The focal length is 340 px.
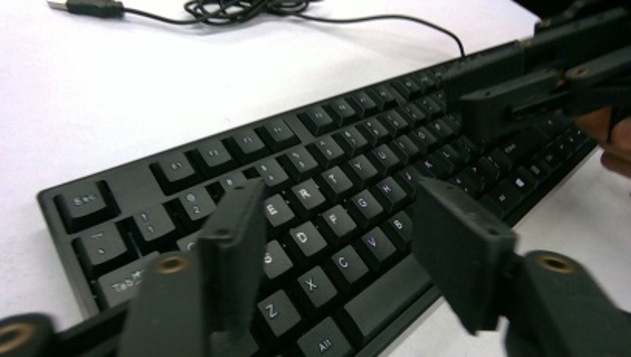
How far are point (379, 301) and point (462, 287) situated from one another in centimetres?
7.1

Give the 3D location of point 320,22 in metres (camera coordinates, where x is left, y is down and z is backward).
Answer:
(-0.004, -0.145, -0.313)

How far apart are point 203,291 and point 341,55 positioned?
26.2cm

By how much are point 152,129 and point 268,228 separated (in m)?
0.097

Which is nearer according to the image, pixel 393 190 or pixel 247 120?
pixel 393 190

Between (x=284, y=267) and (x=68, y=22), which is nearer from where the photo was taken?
(x=284, y=267)

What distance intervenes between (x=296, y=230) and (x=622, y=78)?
0.155 metres

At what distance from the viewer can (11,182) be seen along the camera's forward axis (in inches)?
5.99

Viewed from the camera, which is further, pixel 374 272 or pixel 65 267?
pixel 374 272

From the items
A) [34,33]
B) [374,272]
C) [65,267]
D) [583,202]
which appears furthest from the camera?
[583,202]

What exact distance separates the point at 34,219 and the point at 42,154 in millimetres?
38

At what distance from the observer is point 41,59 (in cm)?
20.1

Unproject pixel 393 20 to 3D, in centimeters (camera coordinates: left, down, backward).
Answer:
(-8.1, -16.5, -35.3)

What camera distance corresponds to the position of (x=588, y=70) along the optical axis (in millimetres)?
149

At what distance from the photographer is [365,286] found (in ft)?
0.491

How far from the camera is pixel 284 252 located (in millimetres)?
144

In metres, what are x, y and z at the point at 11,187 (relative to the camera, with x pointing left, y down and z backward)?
(0.138, 0.004, -0.151)

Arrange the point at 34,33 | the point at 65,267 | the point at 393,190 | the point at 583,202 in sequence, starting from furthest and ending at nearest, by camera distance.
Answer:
1. the point at 583,202
2. the point at 34,33
3. the point at 393,190
4. the point at 65,267

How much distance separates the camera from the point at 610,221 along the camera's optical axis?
247 millimetres

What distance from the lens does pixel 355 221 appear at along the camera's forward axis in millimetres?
167

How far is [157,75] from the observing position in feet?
0.715

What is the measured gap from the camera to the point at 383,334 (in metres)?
0.139

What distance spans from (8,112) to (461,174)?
0.251m
